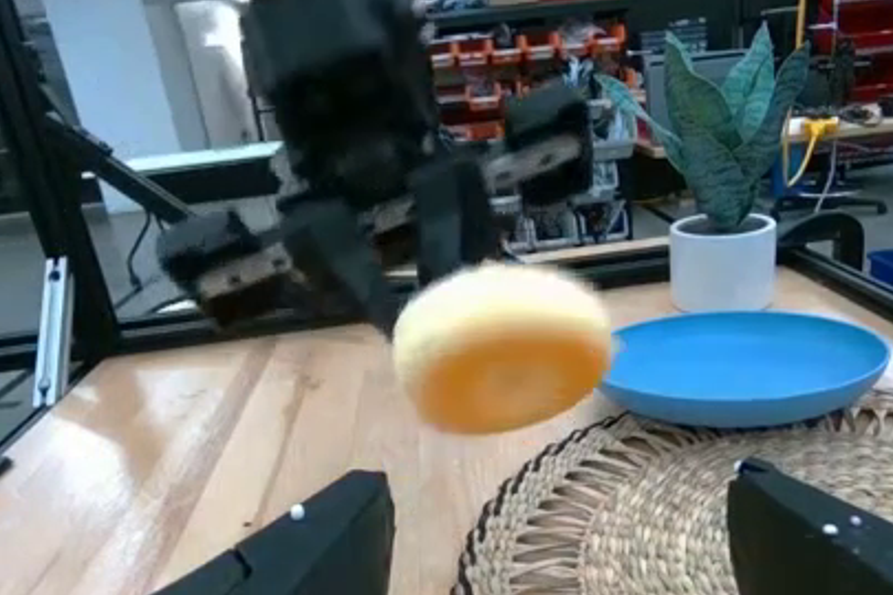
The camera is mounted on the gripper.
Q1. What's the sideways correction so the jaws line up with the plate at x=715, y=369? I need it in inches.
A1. 5.9 right

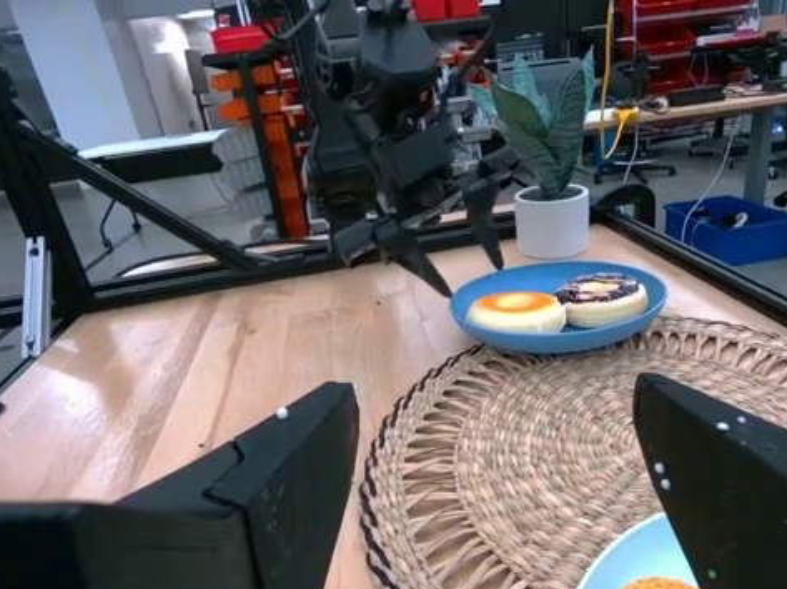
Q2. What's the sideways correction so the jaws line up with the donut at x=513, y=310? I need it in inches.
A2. 1.7 right

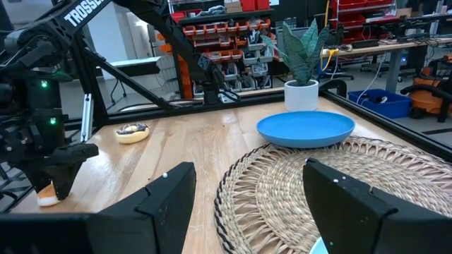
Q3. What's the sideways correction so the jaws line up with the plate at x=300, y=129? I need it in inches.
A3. 6.0 right

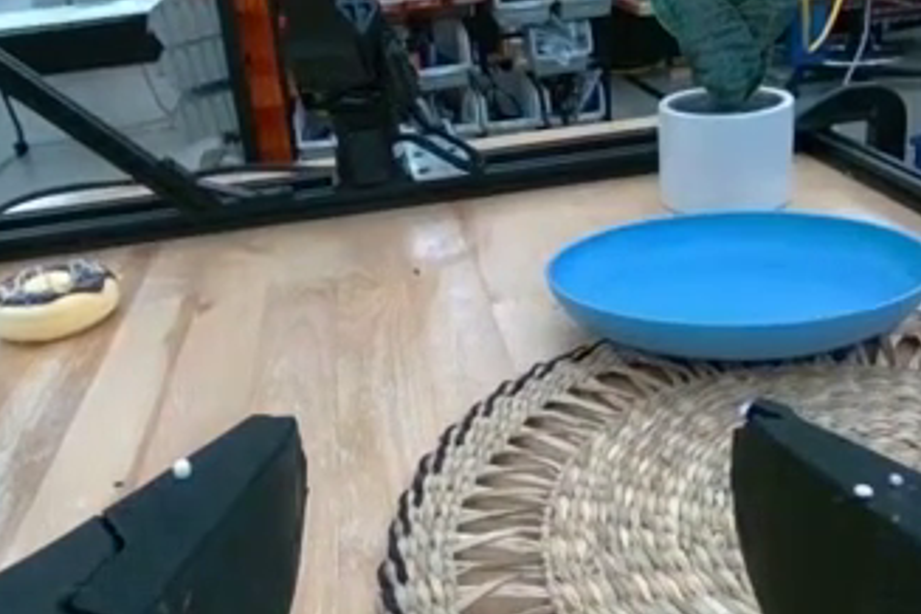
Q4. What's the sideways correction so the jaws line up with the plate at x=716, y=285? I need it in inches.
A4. 5.9 right

